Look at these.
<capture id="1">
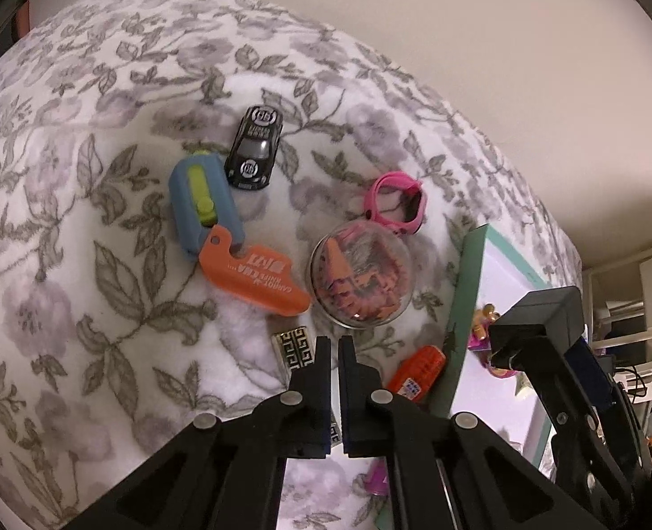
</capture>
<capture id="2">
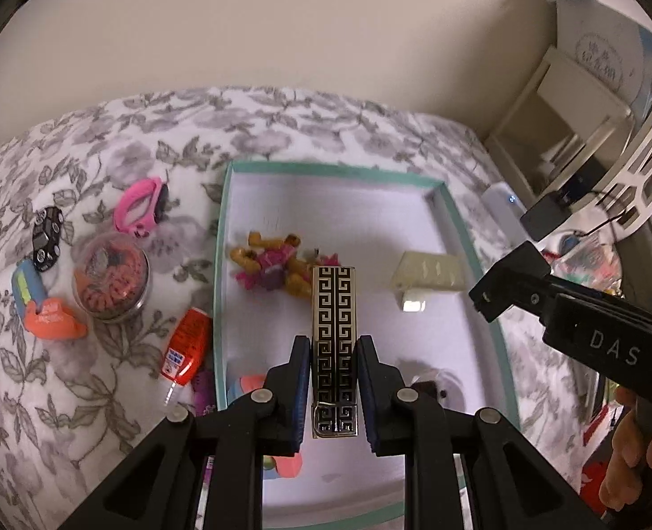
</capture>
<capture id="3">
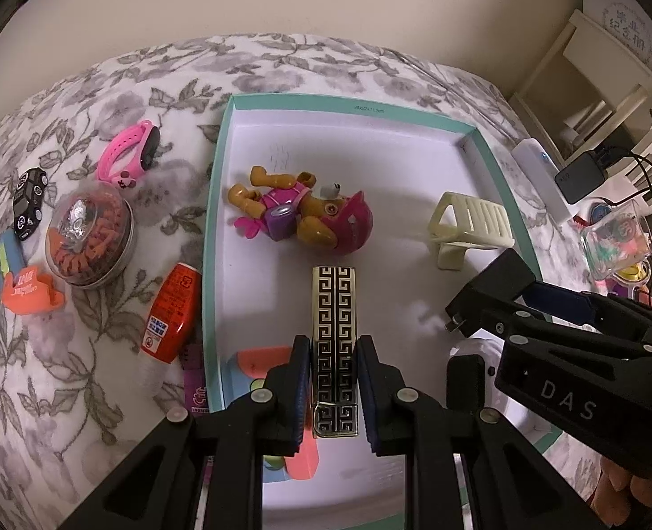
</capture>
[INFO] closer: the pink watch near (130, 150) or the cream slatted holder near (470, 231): The cream slatted holder.
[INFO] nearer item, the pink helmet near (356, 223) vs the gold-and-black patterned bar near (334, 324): The gold-and-black patterned bar.
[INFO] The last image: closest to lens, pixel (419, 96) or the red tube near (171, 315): The red tube near (171, 315).
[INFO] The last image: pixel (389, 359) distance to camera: 15.3cm.
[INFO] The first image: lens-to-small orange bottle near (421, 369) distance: 17.9cm.
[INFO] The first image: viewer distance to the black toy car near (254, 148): 17.1cm.
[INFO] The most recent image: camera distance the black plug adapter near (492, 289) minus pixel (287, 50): -12.9cm.
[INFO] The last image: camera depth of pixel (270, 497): 11.1cm.
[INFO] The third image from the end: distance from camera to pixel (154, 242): 15.1cm.
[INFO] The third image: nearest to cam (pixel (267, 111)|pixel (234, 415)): Pixel (234, 415).
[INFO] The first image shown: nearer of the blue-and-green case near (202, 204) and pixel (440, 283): The blue-and-green case near (202, 204).
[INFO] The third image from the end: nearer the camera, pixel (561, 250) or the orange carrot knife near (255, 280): The orange carrot knife near (255, 280).
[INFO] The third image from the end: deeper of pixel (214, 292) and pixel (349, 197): Pixel (349, 197).
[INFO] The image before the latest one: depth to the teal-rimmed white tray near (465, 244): 25.6cm.
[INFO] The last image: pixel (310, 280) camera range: 16.3cm.
